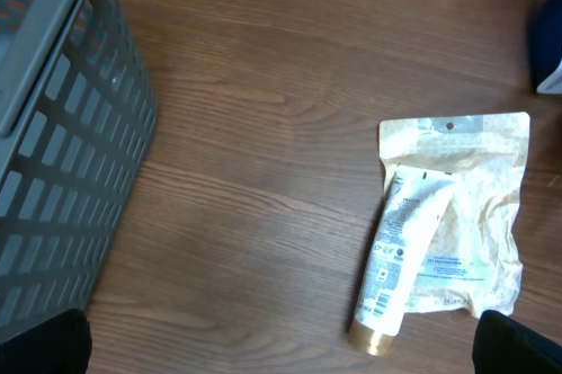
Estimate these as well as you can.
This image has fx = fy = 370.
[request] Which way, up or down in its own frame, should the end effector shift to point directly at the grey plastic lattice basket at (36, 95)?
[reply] up
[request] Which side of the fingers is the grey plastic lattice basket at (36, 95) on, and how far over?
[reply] left by 12.6 cm
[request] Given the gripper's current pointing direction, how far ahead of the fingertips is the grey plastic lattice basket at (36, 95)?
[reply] 12.4 cm
